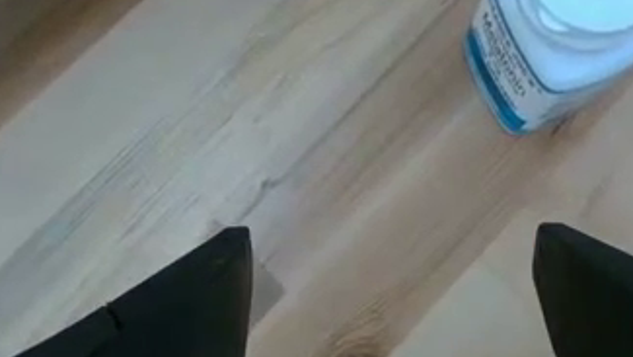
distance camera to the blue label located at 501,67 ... 0.220 metres.
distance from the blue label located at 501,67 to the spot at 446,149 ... 0.044 metres.
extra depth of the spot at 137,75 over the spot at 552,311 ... 0.166 metres.
